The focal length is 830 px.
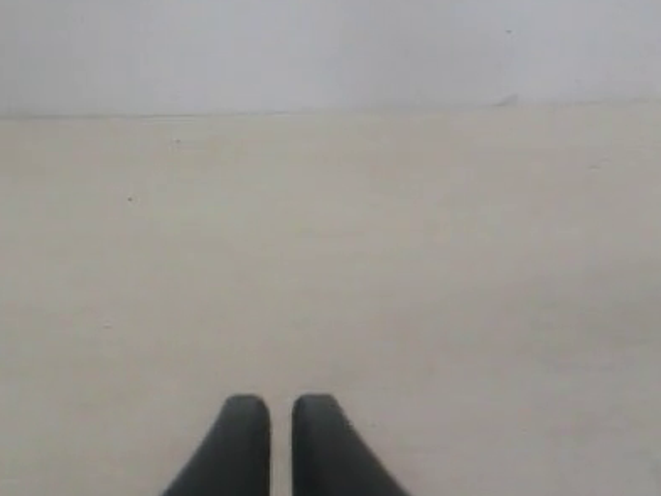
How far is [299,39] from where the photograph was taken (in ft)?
1.974

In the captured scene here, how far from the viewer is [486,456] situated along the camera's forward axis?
366 mm

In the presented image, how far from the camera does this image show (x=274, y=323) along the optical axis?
0.426 meters

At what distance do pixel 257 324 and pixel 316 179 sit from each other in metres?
0.166

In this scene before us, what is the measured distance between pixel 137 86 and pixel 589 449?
391mm

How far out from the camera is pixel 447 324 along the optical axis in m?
0.443

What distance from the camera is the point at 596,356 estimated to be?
435 millimetres

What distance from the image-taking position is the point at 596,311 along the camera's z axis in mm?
470

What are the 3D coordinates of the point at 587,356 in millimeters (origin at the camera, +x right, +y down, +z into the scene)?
(131, 56, 434)

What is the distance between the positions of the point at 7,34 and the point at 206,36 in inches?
5.23

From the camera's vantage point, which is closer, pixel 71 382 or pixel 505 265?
pixel 71 382

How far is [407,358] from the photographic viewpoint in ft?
1.362

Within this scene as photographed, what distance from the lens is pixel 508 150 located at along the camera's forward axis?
63.2 cm

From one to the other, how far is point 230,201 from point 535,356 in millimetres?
211

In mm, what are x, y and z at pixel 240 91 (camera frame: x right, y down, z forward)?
(-67, -116, 616)

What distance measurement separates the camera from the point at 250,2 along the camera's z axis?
1.890 feet

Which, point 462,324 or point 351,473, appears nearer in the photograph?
point 351,473

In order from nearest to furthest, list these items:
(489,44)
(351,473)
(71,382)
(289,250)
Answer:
(351,473) → (71,382) → (289,250) → (489,44)

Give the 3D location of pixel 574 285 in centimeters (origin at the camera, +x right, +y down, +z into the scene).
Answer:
(14.0, 2.2, 48.9)

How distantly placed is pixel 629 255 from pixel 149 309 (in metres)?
0.296

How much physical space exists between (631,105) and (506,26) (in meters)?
0.166

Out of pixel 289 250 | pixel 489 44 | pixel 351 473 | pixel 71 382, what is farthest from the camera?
pixel 489 44

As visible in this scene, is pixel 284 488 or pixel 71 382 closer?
pixel 284 488
